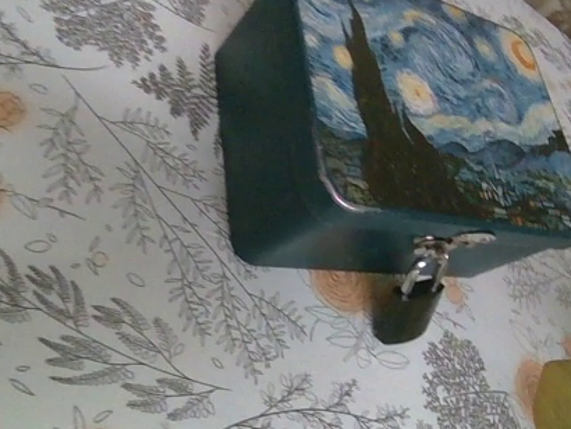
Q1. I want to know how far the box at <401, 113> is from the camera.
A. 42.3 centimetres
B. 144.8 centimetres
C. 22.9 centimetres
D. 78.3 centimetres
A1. C

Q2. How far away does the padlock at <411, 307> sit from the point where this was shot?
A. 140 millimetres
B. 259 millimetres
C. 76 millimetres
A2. B

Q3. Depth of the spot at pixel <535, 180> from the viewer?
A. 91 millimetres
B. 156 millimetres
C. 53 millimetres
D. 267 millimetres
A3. D

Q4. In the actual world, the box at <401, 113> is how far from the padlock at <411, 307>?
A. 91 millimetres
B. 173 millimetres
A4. A

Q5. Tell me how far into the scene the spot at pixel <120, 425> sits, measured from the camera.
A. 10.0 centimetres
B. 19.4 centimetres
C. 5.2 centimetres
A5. B

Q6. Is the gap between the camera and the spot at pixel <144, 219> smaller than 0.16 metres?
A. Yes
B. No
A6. B

